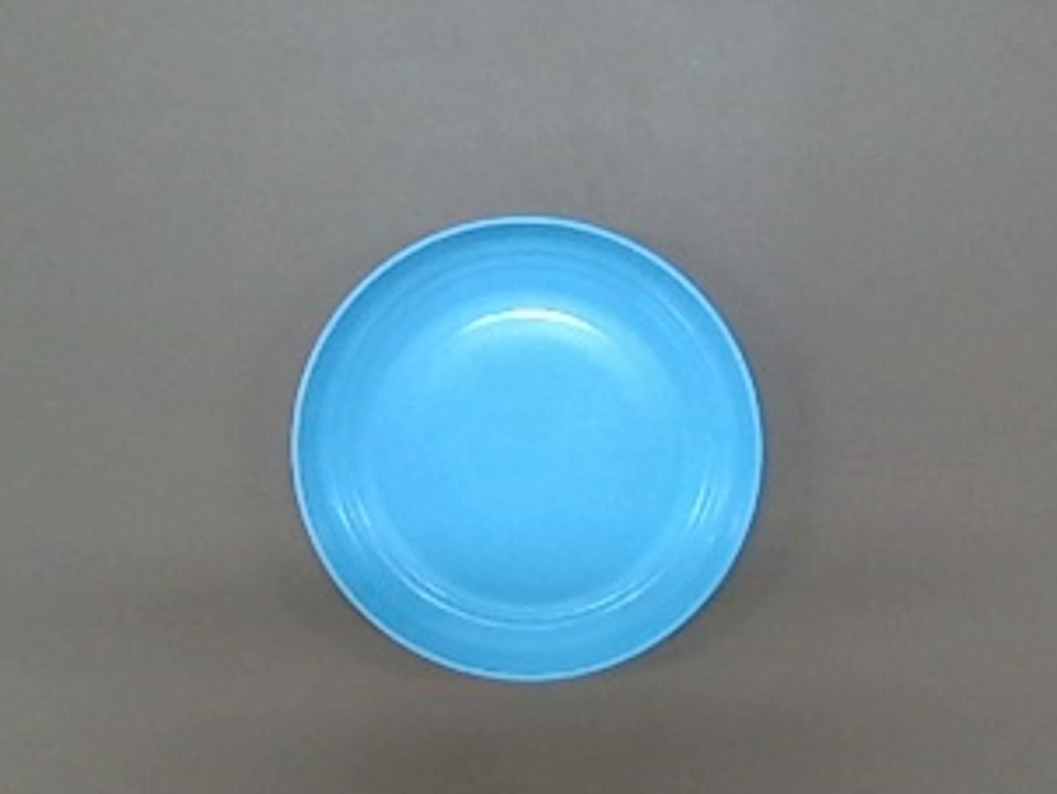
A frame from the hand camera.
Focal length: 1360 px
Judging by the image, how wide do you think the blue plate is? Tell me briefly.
Something like 7.7 inches.
